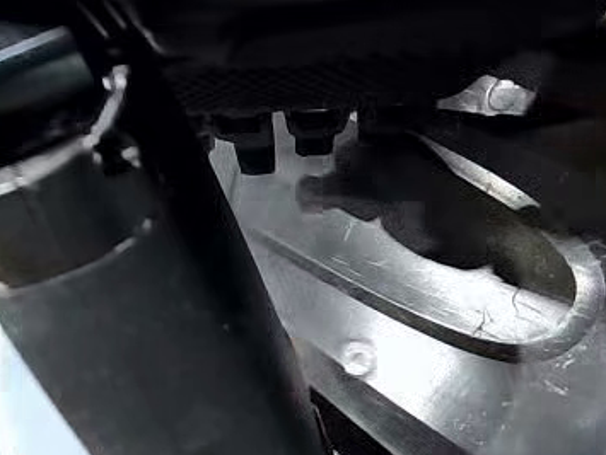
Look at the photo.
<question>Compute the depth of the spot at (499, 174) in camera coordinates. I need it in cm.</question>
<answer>14.4</answer>
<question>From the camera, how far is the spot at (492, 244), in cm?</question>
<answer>13.9</answer>
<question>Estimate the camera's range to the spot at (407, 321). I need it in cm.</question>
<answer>14.7</answer>
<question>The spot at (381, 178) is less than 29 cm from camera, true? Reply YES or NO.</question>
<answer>YES.</answer>
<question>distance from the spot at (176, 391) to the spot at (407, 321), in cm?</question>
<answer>9.7</answer>
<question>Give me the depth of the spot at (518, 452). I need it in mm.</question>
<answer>128</answer>
